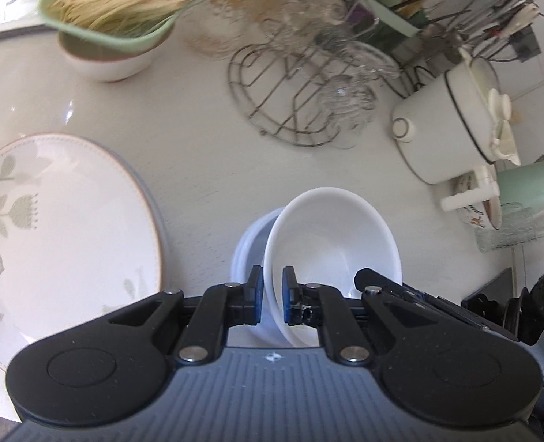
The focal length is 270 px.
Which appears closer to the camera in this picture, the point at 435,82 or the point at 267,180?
the point at 267,180

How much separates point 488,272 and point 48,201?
83.0 cm

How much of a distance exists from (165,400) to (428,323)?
77 mm

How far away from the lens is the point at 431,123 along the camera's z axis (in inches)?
13.76

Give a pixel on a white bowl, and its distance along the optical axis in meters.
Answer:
(112, 69), 0.182 meters

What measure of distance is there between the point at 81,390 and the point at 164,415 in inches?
0.80

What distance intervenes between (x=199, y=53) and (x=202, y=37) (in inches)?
1.06

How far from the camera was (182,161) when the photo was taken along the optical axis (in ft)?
0.82

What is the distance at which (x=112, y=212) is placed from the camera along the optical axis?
175 mm

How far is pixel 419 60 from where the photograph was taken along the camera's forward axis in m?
0.46

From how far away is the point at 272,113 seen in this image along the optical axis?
1.017 ft

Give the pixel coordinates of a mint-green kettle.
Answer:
[527,191]

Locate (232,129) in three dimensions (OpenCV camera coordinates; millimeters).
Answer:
(-43, -98, 282)

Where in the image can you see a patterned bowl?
(476, 206)

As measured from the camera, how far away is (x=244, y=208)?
0.882 ft

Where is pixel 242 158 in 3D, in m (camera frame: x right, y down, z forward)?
(-0.031, -0.064, 0.279)

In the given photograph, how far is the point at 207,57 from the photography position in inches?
11.30

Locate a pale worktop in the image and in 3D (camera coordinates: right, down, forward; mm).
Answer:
(187,154), at (-82, -64, 253)

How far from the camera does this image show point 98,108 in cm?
21.8

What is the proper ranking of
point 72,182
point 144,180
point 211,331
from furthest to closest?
point 144,180, point 72,182, point 211,331
